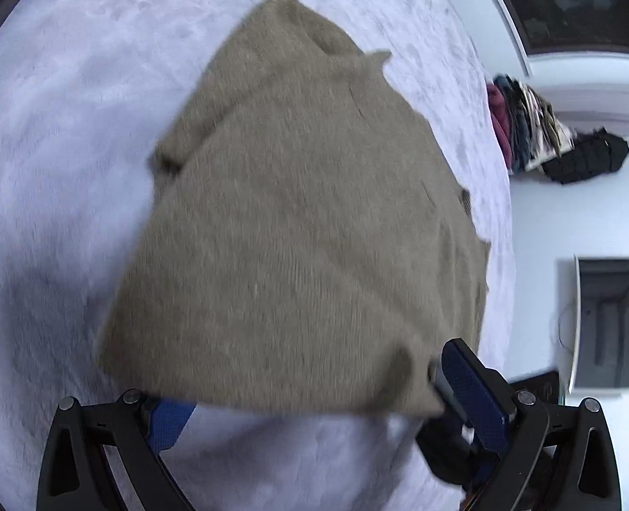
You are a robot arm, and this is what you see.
Query: Checking: how far is the surface at (421, 118) from my camera right now? (in centimeters) Digits only.
Result: 29.4
Query: How far back from the lens is the surface at (536, 258)? (in centimeters) Digits only.
Result: 122.2
Query: Estimate the distance from the camera to the surface at (327, 449). (in centimeters) Digits only.
Result: 18.2
Query: How far into the scene is the surface at (460, 225), counting from the camera? (in centimeters) Digits only.
Result: 32.5
Query: Tell me how far into the scene the surface at (116, 280) sits, measured from the camera. (in centimeters) Digits only.
Result: 9.9
Query: What's the distance from my viewpoint to the surface at (479, 235)? (in centimeters) Digits only.
Result: 46.8
